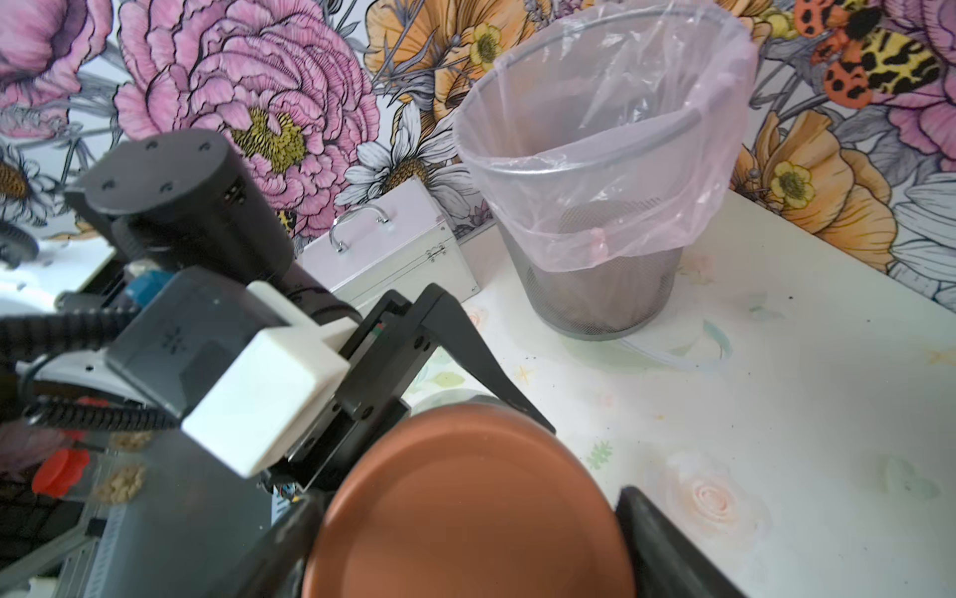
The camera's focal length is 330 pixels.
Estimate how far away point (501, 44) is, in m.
0.555
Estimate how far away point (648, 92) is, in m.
0.365
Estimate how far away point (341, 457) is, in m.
0.161
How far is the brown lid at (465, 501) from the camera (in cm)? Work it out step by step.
Real size ~ 6.1 cm
Edge pixels: (333, 501), (605, 501)
Size in pixels = 605 - 333 = 272 px
Distance from the camera = focal length * real size / size in pixels = 330 * 6.1 / 272 = 7.4 cm
